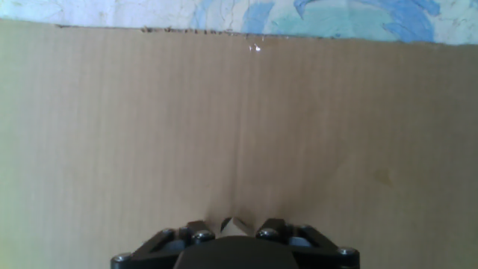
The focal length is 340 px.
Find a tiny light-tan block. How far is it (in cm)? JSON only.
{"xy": [238, 223], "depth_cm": 25.8}
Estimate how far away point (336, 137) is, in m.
0.26
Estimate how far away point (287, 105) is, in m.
0.26
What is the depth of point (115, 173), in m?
0.27
